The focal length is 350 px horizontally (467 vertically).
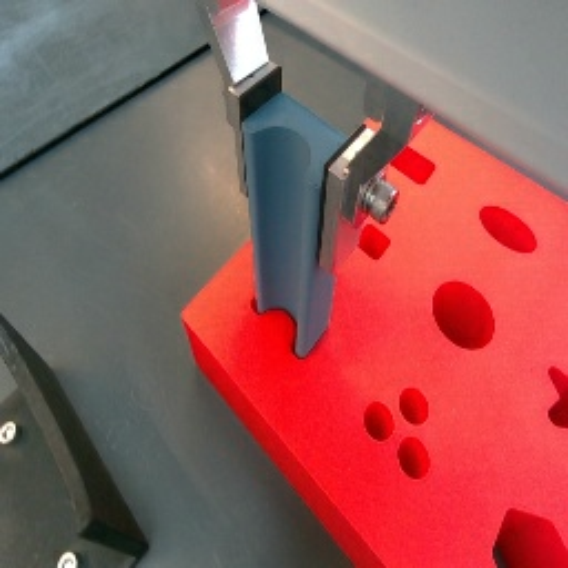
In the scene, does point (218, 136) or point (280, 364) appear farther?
point (218, 136)

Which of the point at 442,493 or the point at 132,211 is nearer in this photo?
the point at 442,493

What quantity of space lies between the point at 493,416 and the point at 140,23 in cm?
42.3

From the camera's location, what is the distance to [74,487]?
0.145m

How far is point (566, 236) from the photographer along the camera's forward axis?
228 millimetres

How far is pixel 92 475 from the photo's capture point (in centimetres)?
16.8

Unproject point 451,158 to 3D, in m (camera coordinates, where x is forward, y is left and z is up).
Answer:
(0.260, -0.132, 0.071)

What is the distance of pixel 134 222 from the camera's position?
0.295 meters

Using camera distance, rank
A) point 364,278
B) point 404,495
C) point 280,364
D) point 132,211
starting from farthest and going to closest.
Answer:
point 132,211
point 364,278
point 280,364
point 404,495

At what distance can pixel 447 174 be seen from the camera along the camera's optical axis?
253 mm

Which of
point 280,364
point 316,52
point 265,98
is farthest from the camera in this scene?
point 316,52

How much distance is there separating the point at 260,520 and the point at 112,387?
0.387ft

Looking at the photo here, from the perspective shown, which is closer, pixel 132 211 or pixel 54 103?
pixel 132 211

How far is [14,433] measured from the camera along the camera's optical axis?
0.207 m

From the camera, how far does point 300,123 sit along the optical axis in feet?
0.426

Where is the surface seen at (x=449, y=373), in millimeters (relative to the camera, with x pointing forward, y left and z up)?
(184, -92, -36)

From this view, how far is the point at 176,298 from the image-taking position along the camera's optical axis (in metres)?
0.262

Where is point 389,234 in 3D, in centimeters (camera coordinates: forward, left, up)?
(22.7, -7.3, 2.4)

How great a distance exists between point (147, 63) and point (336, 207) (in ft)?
1.148

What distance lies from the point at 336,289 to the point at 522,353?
0.105 metres

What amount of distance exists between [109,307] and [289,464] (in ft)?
0.534

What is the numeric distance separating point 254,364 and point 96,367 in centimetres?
12.4

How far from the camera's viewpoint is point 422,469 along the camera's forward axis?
16.9 cm
